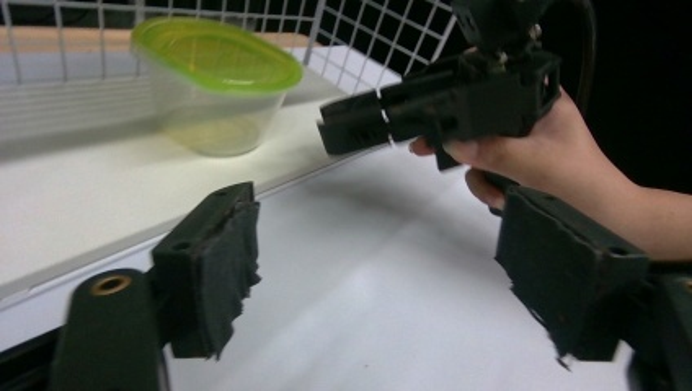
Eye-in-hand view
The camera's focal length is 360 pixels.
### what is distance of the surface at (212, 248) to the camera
0.072 metres

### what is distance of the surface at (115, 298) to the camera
0.062 metres

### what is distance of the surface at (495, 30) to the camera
0.190 metres

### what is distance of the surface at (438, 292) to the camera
0.243 metres

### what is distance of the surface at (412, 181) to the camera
0.344 metres

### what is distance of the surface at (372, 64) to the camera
0.573 metres

